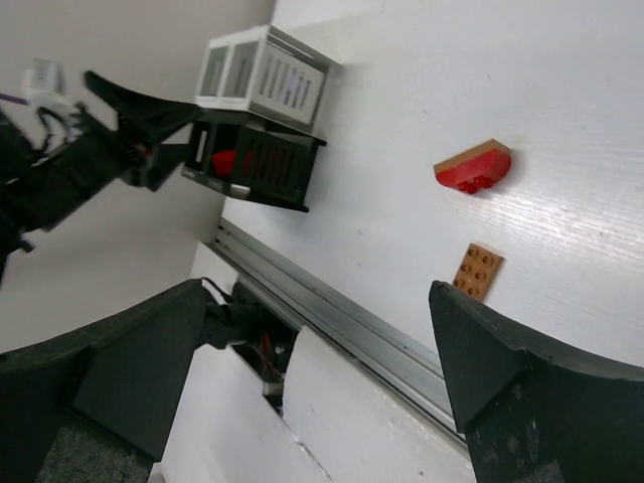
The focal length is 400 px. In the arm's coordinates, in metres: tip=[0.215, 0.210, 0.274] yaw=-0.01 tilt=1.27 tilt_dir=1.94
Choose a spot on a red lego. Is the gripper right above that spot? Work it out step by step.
Red lego: pixel (481, 166)
Where the gripper would land: (569, 310)
Error right in the image ≈ -0.045 m
Error up in the image ≈ 0.126 m
Image right, in the arm's axes = (cos(yaw), sin(yaw)) = (cos(-0.01), sin(-0.01)) = (1.000, -0.010)
Image up, in the arm's axes = (-sin(yaw), cos(yaw)) = (0.010, 1.000)
Move = error right × image right + error up × image up = -0.045 × (1.000, -0.010) + 0.126 × (0.010, 1.000) = (-0.044, 0.126) m
New position = tip + move = (0.215, 0.210) + (-0.044, 0.126) = (0.171, 0.336) m
Length of the move = √((-0.044)² + 0.126²) = 0.133 m
Lined up (within 0.02 m)? 0.133 ≥ 0.02, so no
